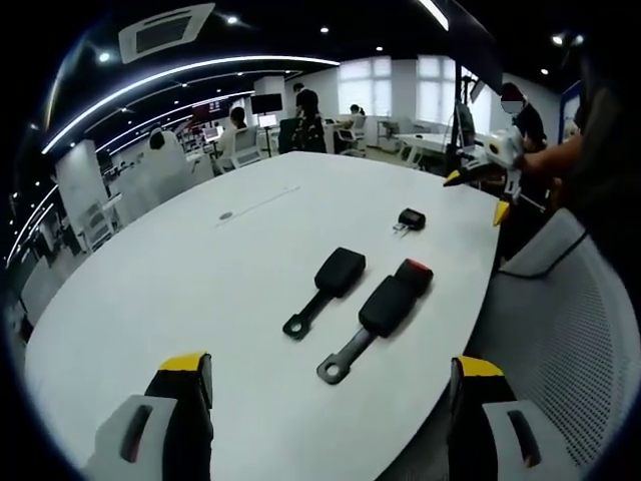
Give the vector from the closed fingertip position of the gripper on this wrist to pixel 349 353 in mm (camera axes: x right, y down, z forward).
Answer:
(17, 52, 105)

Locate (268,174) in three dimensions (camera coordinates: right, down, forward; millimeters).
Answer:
(-249, -324, 786)

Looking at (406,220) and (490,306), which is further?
(406,220)

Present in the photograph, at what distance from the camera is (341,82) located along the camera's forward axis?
407.5 cm

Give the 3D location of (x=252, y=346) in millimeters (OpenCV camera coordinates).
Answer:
(-98, 114, 236)

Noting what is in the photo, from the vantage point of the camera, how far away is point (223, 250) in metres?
0.401

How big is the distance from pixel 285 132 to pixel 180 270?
275.4 cm

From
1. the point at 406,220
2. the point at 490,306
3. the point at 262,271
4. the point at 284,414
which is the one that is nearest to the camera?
the point at 284,414

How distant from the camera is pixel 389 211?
1.570 ft

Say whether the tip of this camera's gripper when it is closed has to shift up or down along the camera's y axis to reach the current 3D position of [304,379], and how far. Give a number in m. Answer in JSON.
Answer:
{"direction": "down", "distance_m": 0.077}

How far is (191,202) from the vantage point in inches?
26.00

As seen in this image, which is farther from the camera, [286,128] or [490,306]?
[286,128]

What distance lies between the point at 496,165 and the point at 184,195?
42.61 inches

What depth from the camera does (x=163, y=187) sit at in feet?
3.353

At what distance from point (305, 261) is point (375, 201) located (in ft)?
0.884

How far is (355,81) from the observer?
12.646ft

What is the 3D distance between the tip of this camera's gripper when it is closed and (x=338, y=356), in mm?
117

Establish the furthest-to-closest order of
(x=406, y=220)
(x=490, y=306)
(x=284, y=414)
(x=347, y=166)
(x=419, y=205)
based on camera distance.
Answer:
(x=347, y=166), (x=419, y=205), (x=406, y=220), (x=490, y=306), (x=284, y=414)

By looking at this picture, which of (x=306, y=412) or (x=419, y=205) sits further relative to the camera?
(x=419, y=205)

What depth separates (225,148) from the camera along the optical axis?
212.4 centimetres

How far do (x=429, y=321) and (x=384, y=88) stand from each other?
5.132 m

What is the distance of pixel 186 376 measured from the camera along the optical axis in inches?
2.64

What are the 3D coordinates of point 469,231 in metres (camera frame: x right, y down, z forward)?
(0.310, -0.053, 0.401)

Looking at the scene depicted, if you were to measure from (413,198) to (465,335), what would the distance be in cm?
40.5

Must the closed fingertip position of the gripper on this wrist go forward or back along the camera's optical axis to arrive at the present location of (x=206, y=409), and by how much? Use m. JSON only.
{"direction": "back", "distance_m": 0.053}

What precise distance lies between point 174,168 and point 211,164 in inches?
53.82

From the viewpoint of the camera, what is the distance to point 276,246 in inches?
15.66
